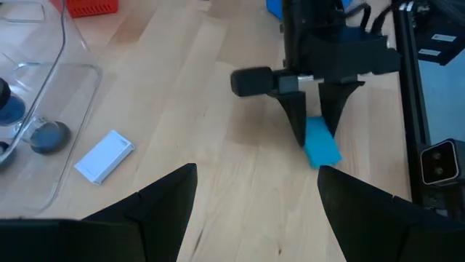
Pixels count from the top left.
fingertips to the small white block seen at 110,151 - 240 mm.
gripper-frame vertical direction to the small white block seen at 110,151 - Down.
